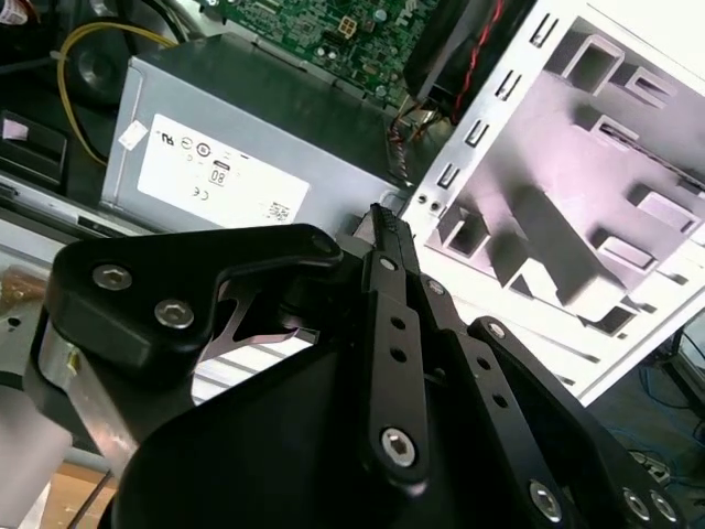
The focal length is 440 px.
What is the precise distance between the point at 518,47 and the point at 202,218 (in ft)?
0.541

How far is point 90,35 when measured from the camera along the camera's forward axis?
0.317m

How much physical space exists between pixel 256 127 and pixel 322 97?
0.102m

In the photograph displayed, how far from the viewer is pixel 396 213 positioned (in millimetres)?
220

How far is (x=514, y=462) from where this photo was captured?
0.232 feet

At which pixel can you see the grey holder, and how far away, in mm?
[552,143], 348 mm

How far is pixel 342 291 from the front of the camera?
0.117m

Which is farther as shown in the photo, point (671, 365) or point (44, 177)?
point (671, 365)

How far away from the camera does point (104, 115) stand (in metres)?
0.343

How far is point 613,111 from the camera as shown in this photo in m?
0.333

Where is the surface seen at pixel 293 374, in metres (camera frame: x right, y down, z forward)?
(-0.011, 0.021, 0.080)

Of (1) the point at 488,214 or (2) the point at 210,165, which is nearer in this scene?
(2) the point at 210,165

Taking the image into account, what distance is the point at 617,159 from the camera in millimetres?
352

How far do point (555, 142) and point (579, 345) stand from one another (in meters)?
0.237

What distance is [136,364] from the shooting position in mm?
72

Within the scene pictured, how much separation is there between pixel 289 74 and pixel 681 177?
32.7 centimetres

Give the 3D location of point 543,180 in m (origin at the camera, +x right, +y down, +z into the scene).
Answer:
(0.161, -0.068, 0.365)

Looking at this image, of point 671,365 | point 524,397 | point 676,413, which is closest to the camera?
point 524,397
